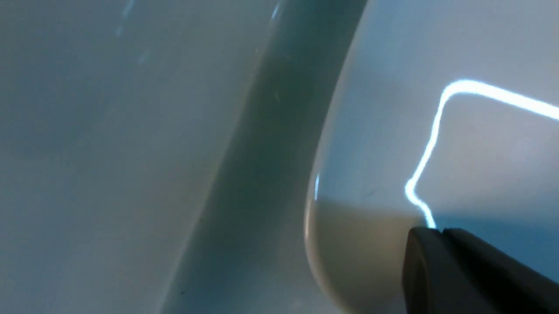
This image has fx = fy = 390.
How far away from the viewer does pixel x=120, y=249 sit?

approximately 14.5 cm

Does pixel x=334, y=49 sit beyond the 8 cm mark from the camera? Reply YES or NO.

YES

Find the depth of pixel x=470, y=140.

approximately 11.6 cm

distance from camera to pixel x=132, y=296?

approximately 14.9 cm

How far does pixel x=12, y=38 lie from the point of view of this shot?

approximately 13.7 cm

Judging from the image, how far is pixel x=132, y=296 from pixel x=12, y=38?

approximately 10.2 cm

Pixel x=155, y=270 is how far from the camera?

approximately 14.7 cm

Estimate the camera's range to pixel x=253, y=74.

approximately 13.2 cm

